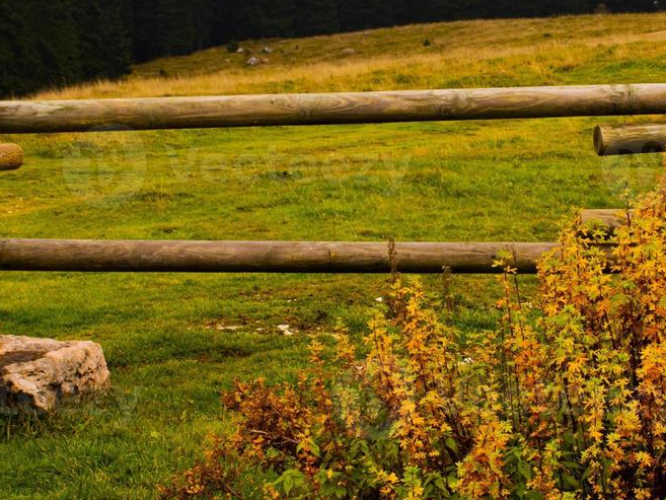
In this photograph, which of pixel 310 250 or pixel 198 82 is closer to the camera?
pixel 310 250

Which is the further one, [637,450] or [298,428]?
[298,428]

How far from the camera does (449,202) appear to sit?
12.5 meters

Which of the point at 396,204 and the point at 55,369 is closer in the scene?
the point at 55,369

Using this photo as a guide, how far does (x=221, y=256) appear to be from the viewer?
644 centimetres

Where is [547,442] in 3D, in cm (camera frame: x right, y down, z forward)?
(82, 73, 376)

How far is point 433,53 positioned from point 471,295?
4955cm

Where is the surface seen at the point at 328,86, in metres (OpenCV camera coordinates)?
(-0.08, -4.20, 25.63)

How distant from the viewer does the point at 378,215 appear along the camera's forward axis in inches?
477

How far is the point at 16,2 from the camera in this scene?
7010 cm

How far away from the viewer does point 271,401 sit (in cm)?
456

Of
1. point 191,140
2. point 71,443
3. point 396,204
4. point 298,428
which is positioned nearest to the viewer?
point 298,428

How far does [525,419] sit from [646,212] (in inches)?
38.7

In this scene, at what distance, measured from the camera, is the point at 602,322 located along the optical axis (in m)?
3.95

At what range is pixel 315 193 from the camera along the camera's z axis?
1363cm

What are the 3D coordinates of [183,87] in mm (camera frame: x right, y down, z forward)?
(-4880, -5392, 33550)

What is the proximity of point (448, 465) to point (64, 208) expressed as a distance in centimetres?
1132

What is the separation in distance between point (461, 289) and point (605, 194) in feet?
14.0

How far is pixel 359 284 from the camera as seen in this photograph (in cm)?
940

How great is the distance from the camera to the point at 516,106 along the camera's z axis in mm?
5865

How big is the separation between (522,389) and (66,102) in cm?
388

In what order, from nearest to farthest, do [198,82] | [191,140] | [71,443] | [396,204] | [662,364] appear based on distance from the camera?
[662,364] → [71,443] → [396,204] → [191,140] → [198,82]

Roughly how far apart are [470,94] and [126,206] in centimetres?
888
